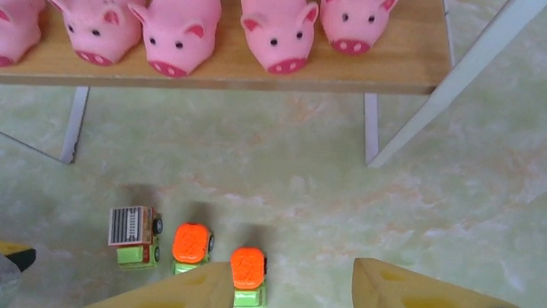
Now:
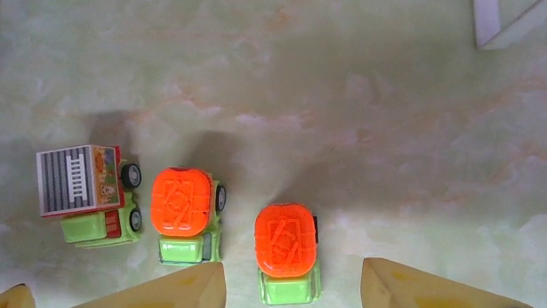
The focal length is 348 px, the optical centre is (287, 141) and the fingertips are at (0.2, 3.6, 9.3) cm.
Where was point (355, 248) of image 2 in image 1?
[289, 279]
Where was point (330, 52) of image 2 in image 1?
[283, 161]
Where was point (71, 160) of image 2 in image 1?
[130, 214]
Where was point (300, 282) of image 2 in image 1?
[253, 293]
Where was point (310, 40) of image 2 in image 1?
[272, 153]
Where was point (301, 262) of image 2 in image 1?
[254, 280]
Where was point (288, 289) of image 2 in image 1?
[246, 298]
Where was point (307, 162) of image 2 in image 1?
[264, 225]
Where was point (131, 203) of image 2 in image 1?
[155, 243]
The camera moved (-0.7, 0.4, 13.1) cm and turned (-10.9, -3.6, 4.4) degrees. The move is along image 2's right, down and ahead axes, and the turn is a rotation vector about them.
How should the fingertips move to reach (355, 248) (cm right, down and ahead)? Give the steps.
Same point in image 1: (289, 279)
Lens distortion: small
Corrected for the turn = (289, 279) rotated by (10.9, 3.6, -4.4) degrees = (318, 206)
Shift in y = 206 - 248 = -42 px
Pixels from centre = 206 - 141 = 65 px
Depth = (focal length * move down - pixels from centre * move ahead) / shift = (348 * 0.4 - 65 * 13.1) / (-42) = (139.2 - 851.5) / (-42) = -712.3 / (-42) = 17.0 cm
Right of the camera = (x - centre x) * depth / focal length = (355 - 287) * 17.0 / 348 = 3.3 cm
Down from the camera = (y - centre y) * depth / focal length = (248 - 141) * 17.0 / 348 = 5.2 cm
From the fingertips = (right, down, depth) - fingertips = (3.3, 5.2, 17.0) - (0.2, 3.6, 9.3) = (3.1, 1.6, 7.7) cm
If I closed now, would that point be between the fingertips? no
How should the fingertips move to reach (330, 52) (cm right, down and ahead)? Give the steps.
Same point in image 1: (283, 161)
Lens distortion: small
Corrected for the turn = (283, 161) rotated by (10.9, 3.6, -4.4) degrees = (304, 94)
Shift in y = 94 - 52 = 42 px
Pixels from centre = 94 - 141 = -47 px
Depth = (focal length * move down - pixels from centre * move ahead) / shift = (348 * 0.4 - (-47) * 13.1) / 42 = (139.2 - (-615.7)) / 42 = 754.9 / 42 = 18.0 cm
Right of the camera = (x - centre x) * depth / focal length = (330 - 287) * 18.0 / 348 = 2.2 cm
Down from the camera = (y - centre y) * depth / focal length = (52 - 141) * 18.0 / 348 = -4.6 cm
From the fingertips = (right, down, depth) - fingertips = (2.2, -4.6, 18.0) - (0.2, 3.6, 9.3) = (2.0, -8.2, 8.7) cm
If I closed now, would that point be between the fingertips? no
